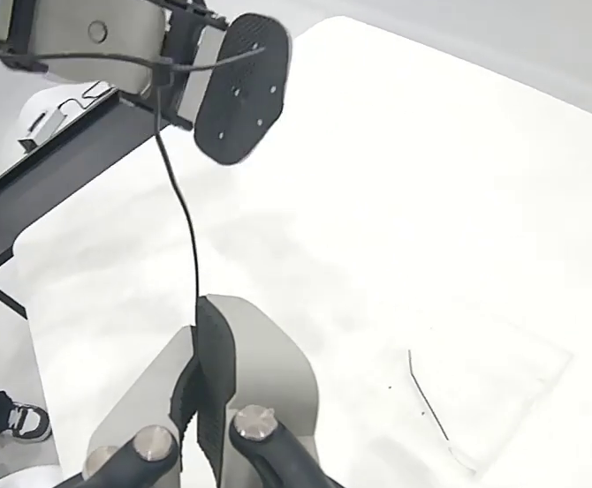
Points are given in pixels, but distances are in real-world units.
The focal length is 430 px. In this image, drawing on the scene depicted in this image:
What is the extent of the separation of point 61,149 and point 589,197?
113.9 cm

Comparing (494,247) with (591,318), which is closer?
(591,318)

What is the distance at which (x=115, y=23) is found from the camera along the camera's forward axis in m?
0.190

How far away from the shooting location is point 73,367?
0.406 metres

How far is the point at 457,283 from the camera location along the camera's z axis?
370 mm

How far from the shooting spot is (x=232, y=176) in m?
0.521

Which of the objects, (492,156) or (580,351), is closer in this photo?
(580,351)

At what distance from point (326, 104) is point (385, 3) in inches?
52.17

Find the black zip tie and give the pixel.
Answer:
(190, 225)

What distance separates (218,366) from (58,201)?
101.9 centimetres

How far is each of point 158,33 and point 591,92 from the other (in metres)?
1.263

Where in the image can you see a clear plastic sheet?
(489, 393)

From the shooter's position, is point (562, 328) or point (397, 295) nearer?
point (562, 328)

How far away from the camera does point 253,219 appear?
0.472m

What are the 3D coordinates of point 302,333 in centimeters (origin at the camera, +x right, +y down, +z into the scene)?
(0.5, 8.0, 37.6)

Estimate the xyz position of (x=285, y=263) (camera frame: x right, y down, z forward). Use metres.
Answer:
(-0.011, 0.022, 0.425)

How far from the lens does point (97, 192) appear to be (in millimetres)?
576

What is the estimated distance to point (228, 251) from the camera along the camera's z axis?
0.453m

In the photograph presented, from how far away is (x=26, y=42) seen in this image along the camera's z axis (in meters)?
0.173
